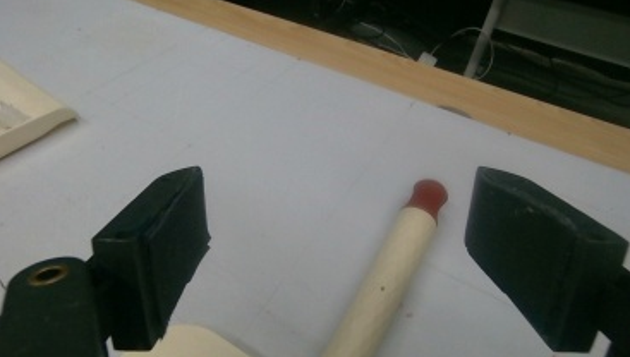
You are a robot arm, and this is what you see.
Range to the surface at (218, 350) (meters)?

0.155 meters, roughly.

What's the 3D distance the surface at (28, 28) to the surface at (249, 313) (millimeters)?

That's roughly 406 millimeters.

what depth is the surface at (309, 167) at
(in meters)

Approximately 0.265 meters.

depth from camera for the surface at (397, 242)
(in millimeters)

Somewhere near 200 millimeters.

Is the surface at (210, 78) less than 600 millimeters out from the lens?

yes

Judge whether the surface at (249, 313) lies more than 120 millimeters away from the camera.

yes

